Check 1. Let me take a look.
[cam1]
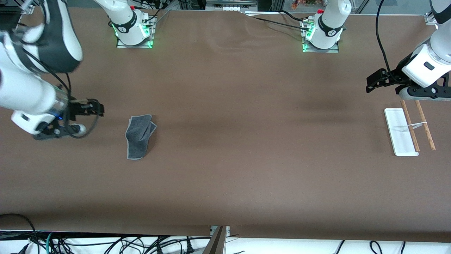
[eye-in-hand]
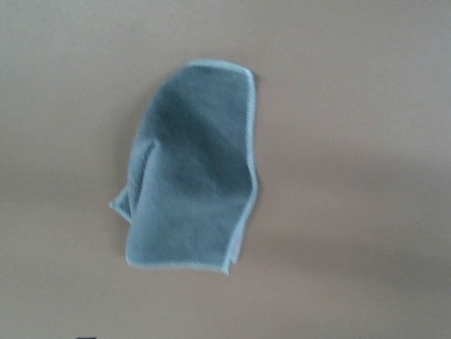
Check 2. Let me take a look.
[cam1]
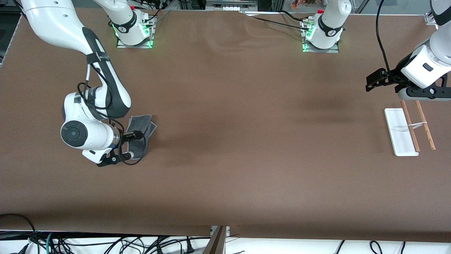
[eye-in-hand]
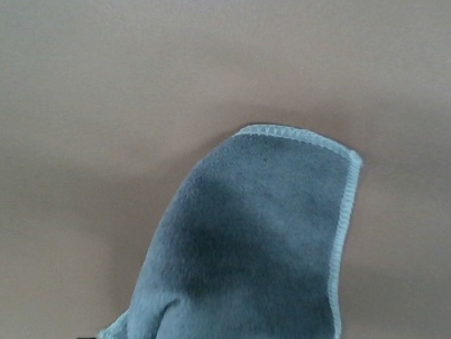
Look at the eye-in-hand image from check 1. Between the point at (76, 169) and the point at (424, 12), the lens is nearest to the point at (424, 12).
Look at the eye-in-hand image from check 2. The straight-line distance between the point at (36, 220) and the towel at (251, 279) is 0.136 meters.
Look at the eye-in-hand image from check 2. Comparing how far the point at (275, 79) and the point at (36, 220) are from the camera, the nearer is the point at (275, 79).
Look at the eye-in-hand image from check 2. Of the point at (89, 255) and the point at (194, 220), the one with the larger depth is the point at (89, 255).
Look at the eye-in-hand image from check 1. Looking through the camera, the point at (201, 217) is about 0.445 meters away.
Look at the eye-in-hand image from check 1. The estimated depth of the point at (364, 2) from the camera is 0.397 meters.
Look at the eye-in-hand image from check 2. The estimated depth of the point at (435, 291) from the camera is 0.257 meters.
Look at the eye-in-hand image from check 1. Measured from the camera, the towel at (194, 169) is 0.429 meters away.
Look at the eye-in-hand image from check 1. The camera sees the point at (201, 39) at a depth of 0.417 meters.
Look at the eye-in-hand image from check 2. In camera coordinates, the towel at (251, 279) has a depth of 0.246 meters.
